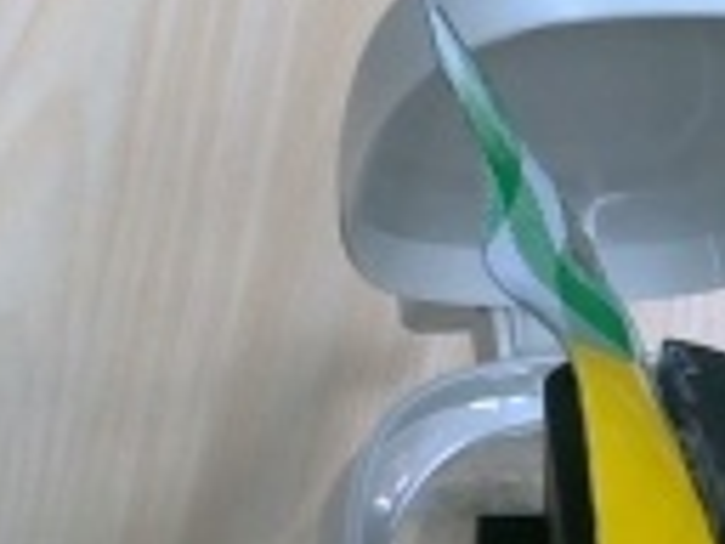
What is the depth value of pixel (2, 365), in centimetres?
28.2 cm
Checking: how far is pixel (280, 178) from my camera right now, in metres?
0.306 m
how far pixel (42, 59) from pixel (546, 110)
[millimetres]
188 mm
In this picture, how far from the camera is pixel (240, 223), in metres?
0.301 m
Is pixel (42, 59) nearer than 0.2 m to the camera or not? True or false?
false
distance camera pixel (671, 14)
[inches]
4.7 in
